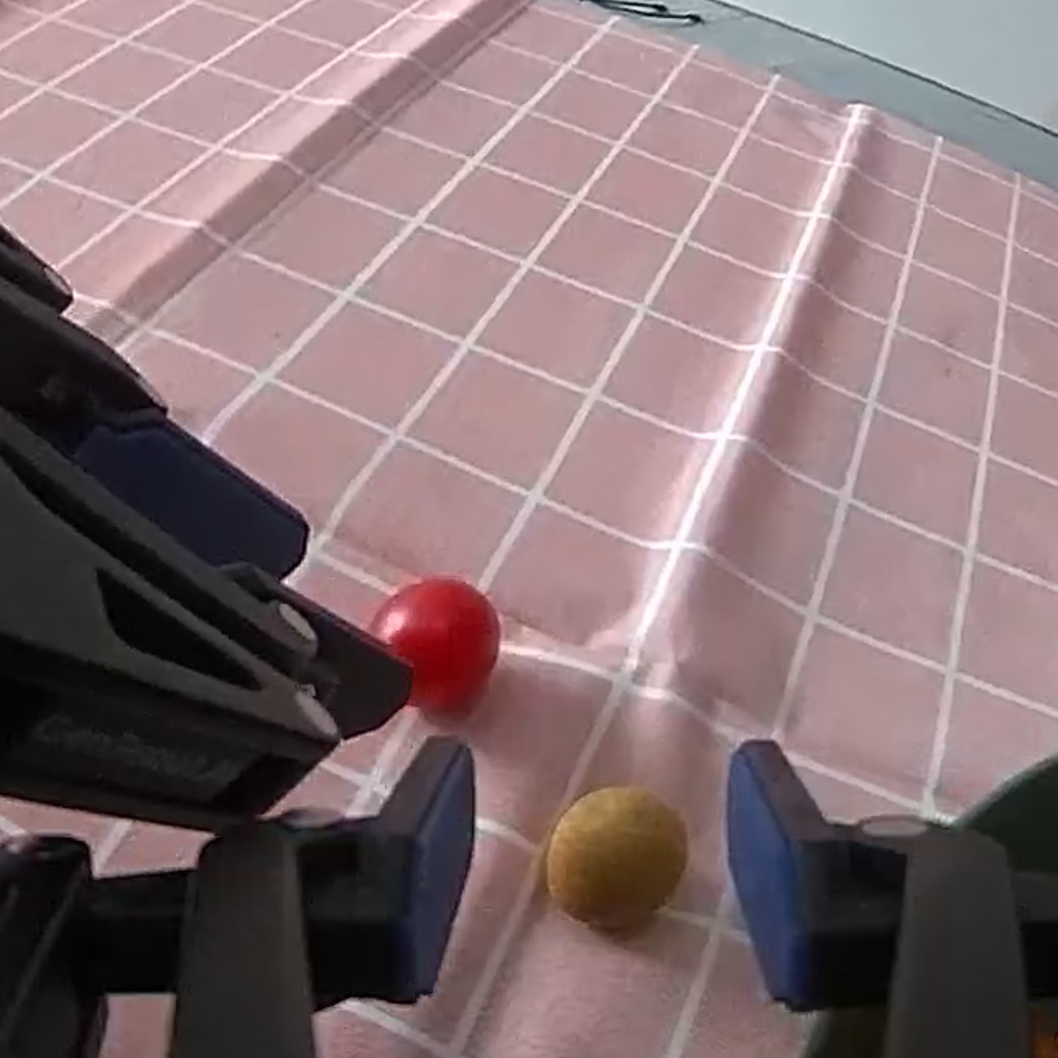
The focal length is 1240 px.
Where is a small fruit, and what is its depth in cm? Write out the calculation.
Position in the image: (617, 853)
Edges: (554, 825), (677, 893)
Apparent span = sqrt((677 - 554)^2 + (893 - 825)^2) = 141 px
True span ≈ 2.7 cm
Depth = focal length * true span / apparent span = 1240 * 2.7 / 141 = 23.7 cm
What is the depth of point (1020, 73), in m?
1.57
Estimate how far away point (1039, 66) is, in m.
1.56
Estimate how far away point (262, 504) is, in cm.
21.3
